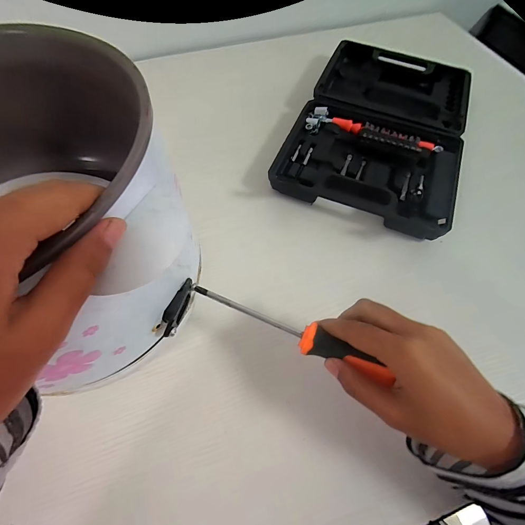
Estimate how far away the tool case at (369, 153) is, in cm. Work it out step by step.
Endpoints: (268, 168), (451, 227)
Physical size ~ 27.0 cm
Apparent size = sqrt((451 - 268)**2 + (227 - 168)**2) = 192 px
Focal length ~ 300 px
Distance = focal length * physical size / apparent size = 300 * 27.0 / 192 = 42.2 cm
